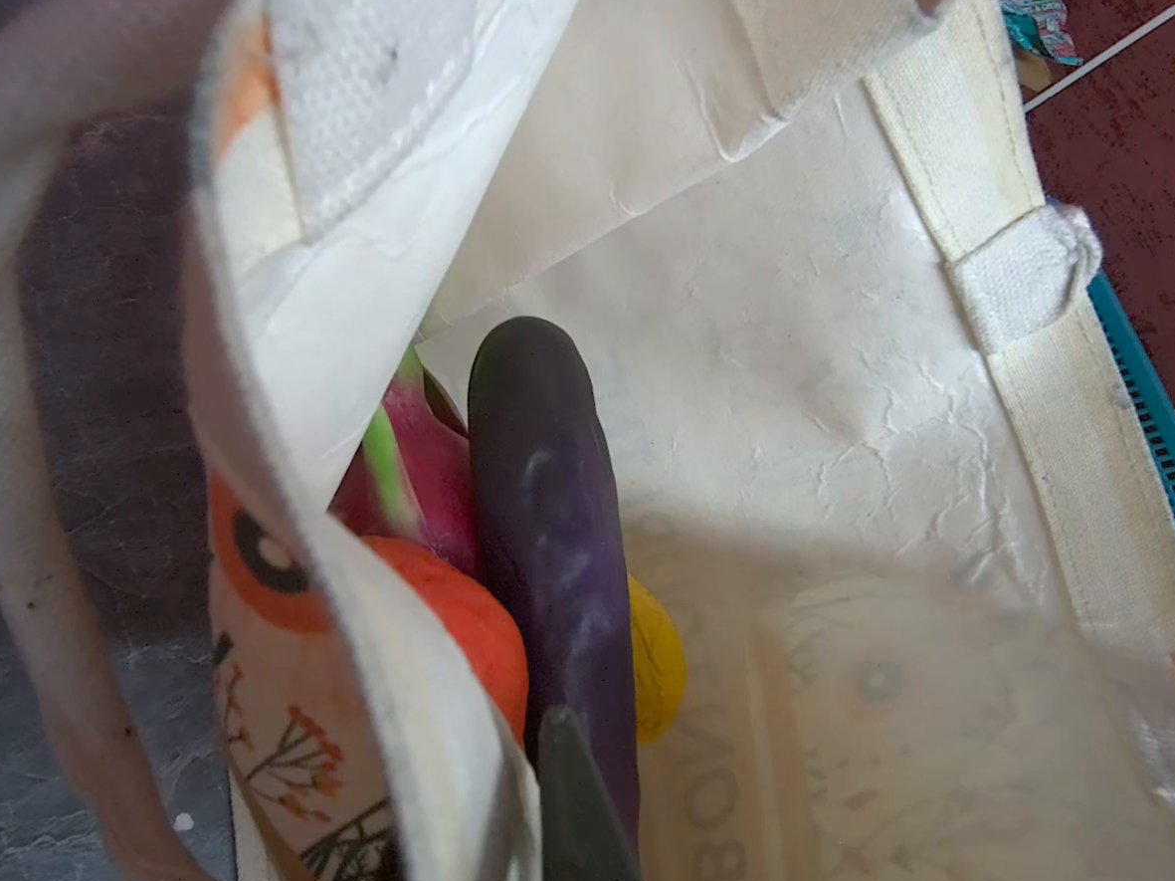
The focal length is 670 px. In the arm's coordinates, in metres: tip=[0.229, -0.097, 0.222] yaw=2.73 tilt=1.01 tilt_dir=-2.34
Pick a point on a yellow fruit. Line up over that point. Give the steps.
Yellow fruit: at (656, 639)
Where the gripper would land: (232, 733)
Error right in the image ≈ 0.128 m
Error up in the image ≈ 0.027 m
Image right, in the arm's axes = (cos(yaw), sin(yaw)) = (cos(2.73), sin(2.73)) = (-0.916, 0.400)
Image up, in the arm's axes = (-sin(yaw), cos(yaw)) = (-0.400, -0.916)
Move = error right × image right + error up × image up = 0.128 × (-0.916, 0.400) + 0.027 × (-0.400, -0.916) = (-0.128, 0.026) m
Goal = tip + move = (0.229, -0.097) + (-0.128, 0.026) = (0.101, -0.071) m
Length of the move = √((-0.128)² + 0.026²) = 0.131 m
Lined up already (within 0.02 m)? 0.131 ≥ 0.02, so no
